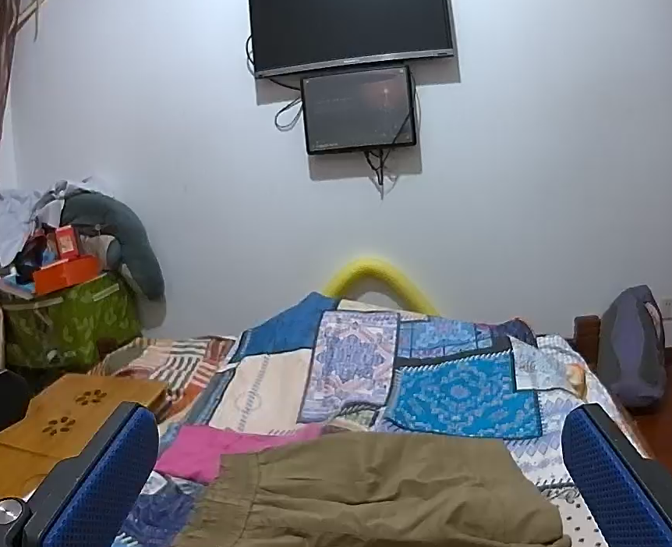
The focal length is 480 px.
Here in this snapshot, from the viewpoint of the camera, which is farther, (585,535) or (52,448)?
(52,448)

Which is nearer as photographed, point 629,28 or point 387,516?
point 387,516

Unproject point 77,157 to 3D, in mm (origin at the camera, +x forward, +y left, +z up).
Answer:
(1941, 1187, 529)

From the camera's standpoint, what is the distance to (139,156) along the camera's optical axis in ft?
6.202

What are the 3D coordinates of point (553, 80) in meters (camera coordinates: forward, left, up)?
(1.553, -0.798, 0.716)

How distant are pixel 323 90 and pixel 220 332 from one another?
1.069m

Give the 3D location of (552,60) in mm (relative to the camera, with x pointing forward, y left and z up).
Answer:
(1535, -793, 793)

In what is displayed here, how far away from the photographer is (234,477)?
525 millimetres

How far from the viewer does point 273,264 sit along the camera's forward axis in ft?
6.225

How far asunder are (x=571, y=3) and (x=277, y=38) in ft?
3.686

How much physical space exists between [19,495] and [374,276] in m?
1.428

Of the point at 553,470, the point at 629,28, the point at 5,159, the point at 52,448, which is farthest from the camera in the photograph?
the point at 5,159

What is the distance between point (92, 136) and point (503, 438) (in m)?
2.028

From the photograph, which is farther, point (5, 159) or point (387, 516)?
point (5, 159)

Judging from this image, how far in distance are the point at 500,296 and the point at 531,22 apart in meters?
1.062

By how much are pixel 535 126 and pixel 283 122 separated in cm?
94.6

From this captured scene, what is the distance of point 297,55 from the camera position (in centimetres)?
162.4

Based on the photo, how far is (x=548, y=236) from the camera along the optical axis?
5.577 feet

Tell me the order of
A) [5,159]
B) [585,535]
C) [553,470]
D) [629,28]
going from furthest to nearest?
1. [5,159]
2. [629,28]
3. [553,470]
4. [585,535]

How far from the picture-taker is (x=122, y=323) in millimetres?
1866

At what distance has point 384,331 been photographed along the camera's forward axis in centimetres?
102.0

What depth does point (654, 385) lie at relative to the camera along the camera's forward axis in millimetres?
1388

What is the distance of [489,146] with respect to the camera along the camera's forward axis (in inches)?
65.31
